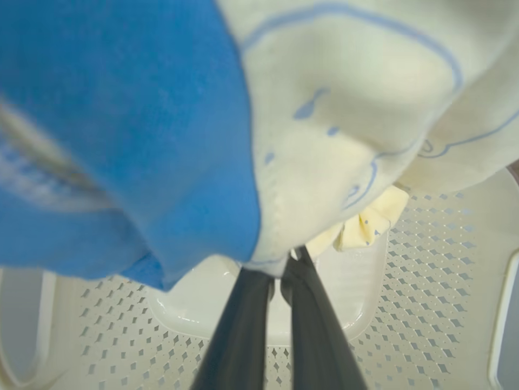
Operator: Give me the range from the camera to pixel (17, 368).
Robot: approx. 15.8 centimetres
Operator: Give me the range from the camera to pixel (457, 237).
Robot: approx. 18.4 centimetres
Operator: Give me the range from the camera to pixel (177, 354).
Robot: approx. 23.8 centimetres
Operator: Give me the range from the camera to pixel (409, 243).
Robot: approx. 22.0 centimetres
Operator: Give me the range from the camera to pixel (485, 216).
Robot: approx. 16.2 centimetres
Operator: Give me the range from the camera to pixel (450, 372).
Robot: approx. 16.6 centimetres
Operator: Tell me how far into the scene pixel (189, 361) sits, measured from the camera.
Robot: approx. 23.3 centimetres
